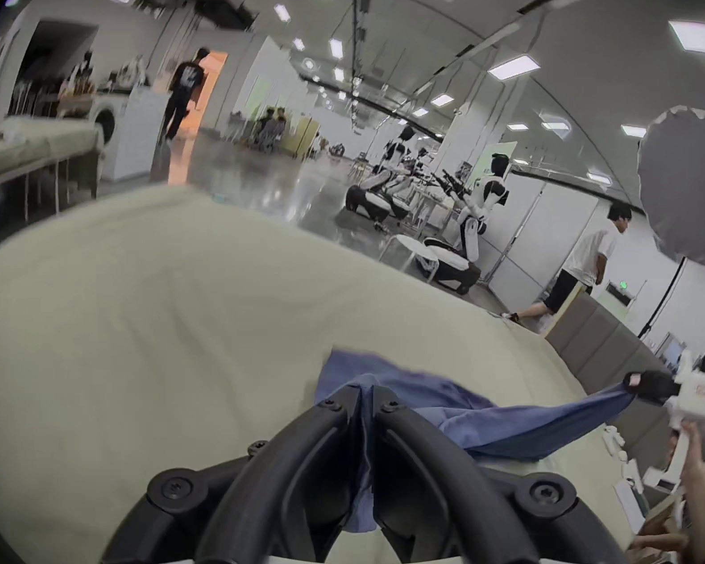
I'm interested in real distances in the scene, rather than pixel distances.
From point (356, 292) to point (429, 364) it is 0.26 metres.
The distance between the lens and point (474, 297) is 2.76 metres.
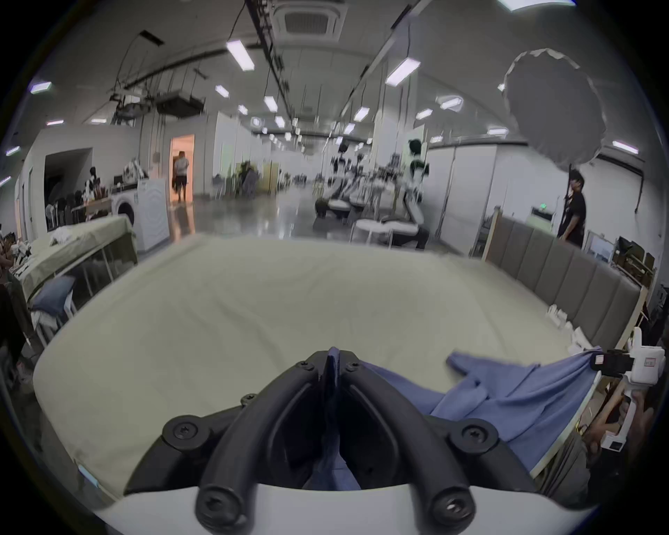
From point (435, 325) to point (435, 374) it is 0.18 metres.
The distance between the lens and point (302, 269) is 0.71 metres.
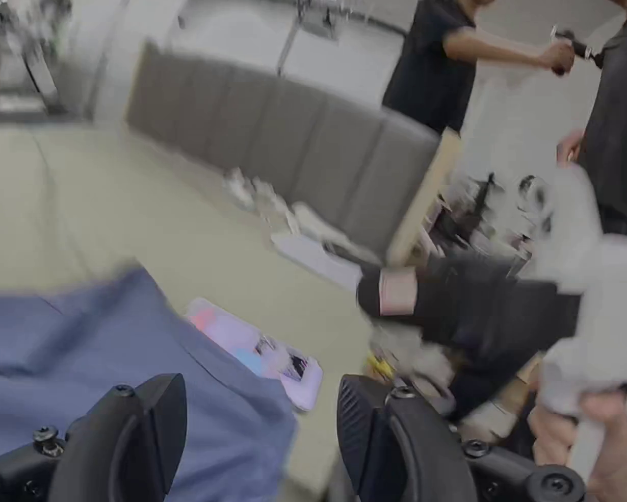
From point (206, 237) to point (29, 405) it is 0.37 metres.
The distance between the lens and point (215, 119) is 0.81 metres.
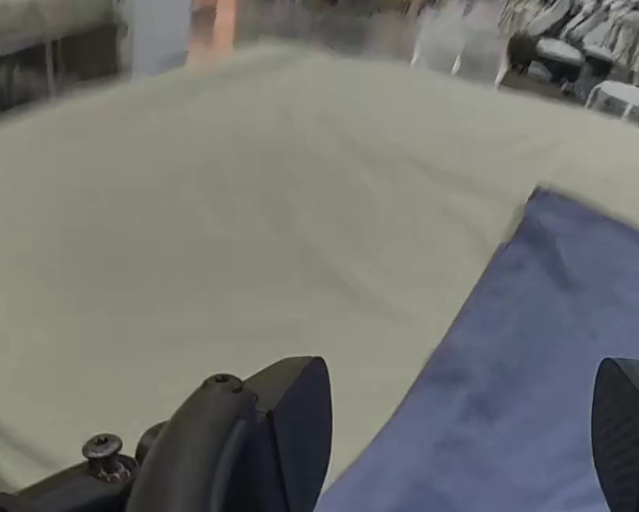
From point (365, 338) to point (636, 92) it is 1.75 metres.
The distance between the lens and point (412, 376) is 0.30 metres.
